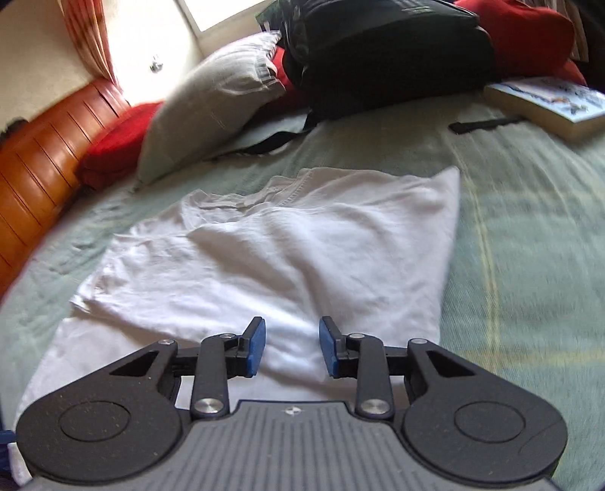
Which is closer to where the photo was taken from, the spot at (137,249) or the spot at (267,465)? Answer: the spot at (267,465)
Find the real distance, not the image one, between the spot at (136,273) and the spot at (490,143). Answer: 17.2 in
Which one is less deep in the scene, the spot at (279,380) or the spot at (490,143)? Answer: the spot at (279,380)
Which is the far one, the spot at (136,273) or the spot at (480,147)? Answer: the spot at (136,273)
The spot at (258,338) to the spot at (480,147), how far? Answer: 11.4 in
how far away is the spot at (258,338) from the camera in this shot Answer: 4.7 in
